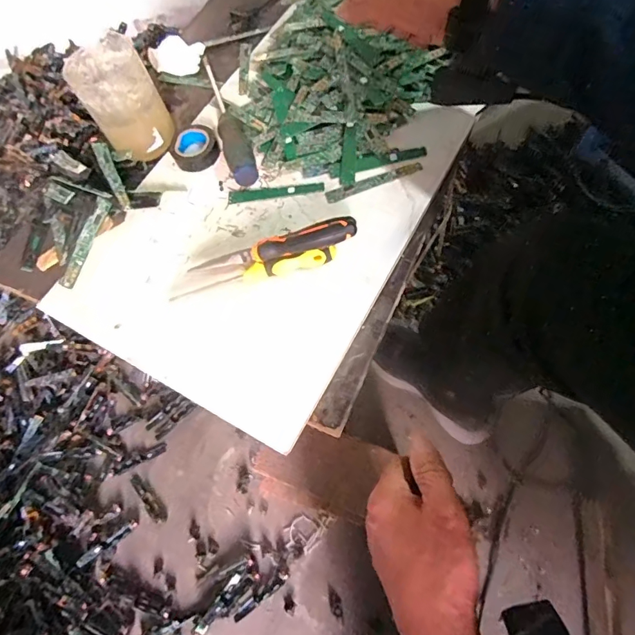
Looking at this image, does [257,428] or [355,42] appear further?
[355,42]

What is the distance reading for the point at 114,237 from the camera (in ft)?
1.50

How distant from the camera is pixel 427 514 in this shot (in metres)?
0.28

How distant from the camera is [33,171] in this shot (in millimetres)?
1060

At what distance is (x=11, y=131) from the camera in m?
1.11

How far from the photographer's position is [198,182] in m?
0.48

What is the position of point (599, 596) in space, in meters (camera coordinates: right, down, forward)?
(0.379, 0.375, 0.609)

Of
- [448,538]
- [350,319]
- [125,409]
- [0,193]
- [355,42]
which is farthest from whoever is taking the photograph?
[0,193]

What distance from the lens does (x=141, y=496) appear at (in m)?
0.77

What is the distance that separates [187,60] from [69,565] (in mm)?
763

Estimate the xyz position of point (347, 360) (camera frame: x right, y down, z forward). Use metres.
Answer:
(0.026, 0.037, 0.386)

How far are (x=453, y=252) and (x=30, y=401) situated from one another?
2.729 feet

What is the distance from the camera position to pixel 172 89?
0.56 meters

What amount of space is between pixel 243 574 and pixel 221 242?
53.6cm

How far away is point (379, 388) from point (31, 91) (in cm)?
112.0

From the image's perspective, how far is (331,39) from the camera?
1.548 ft

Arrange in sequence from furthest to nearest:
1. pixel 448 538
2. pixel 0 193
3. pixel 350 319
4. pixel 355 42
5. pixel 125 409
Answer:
1. pixel 0 193
2. pixel 125 409
3. pixel 355 42
4. pixel 350 319
5. pixel 448 538

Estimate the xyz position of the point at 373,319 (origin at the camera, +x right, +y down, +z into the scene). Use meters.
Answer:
(0.050, 0.002, 0.400)

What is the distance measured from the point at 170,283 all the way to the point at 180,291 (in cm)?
1.9

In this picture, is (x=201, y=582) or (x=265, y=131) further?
(x=201, y=582)

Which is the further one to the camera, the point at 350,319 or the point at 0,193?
the point at 0,193

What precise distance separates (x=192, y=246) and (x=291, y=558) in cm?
52.5

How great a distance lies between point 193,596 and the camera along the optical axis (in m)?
0.70
